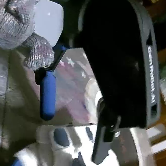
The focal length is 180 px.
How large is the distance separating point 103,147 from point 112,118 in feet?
0.101

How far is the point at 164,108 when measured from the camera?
161.0cm

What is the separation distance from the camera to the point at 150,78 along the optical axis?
10.3 cm

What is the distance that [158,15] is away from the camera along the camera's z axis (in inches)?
136.24

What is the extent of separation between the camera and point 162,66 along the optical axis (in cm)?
279.2

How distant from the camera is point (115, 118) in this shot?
0.398ft

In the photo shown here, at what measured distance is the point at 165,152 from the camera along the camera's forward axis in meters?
2.093

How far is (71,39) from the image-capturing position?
0.134 metres

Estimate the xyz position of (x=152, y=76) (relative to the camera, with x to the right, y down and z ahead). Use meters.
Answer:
(0.041, -0.005, 0.104)

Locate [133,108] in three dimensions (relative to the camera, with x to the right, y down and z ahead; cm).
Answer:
(3.2, 1.5, 11.0)

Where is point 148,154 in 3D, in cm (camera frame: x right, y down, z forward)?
(26.6, 26.3, 64.5)

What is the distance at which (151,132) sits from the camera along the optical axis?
233.7 centimetres

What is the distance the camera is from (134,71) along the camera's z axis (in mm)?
106
